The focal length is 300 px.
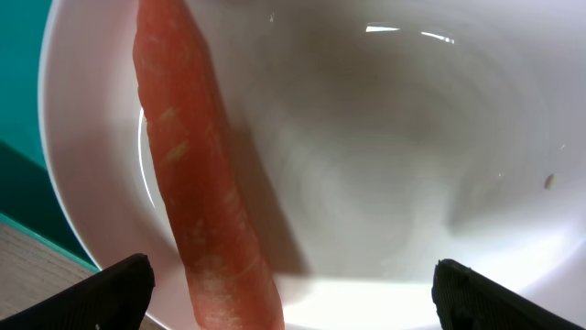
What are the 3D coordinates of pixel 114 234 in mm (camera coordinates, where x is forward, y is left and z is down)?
(103, 62, 24)

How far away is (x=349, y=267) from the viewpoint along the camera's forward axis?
0.123m

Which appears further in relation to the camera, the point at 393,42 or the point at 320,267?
the point at 320,267

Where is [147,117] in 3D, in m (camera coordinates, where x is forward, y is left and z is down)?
(0.079, 0.039, -0.013)

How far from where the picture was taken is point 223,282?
0.093m

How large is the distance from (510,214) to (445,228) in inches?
0.88

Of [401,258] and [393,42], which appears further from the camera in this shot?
[401,258]

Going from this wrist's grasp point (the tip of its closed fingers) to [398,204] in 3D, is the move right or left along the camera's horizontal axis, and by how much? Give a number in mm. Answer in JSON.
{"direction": "right", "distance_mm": 38}

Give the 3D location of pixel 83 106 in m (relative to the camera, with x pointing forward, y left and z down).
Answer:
(0.081, 0.058, -0.016)

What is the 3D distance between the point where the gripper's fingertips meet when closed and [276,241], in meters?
0.023

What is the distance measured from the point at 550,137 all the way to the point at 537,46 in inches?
1.18

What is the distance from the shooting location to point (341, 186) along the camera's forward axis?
104mm

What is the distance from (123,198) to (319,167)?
0.069m

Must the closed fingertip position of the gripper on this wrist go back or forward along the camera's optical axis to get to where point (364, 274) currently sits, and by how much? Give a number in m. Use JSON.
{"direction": "forward", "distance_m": 0.029}

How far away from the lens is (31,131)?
100 millimetres

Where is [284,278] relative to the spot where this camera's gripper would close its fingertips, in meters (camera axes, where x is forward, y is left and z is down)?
(0.032, 0.003, 0.014)

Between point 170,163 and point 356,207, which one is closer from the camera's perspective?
point 170,163

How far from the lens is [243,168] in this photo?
0.101 metres

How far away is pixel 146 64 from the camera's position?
74mm

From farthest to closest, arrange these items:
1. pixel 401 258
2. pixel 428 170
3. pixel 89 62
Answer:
pixel 401 258
pixel 428 170
pixel 89 62

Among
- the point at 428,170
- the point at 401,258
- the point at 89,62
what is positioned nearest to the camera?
the point at 89,62

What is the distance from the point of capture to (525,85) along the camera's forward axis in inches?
3.23

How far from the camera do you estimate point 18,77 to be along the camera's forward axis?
3.58 inches

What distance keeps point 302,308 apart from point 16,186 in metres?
0.121

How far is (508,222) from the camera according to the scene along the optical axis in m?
0.107

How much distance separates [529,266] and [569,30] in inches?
3.42
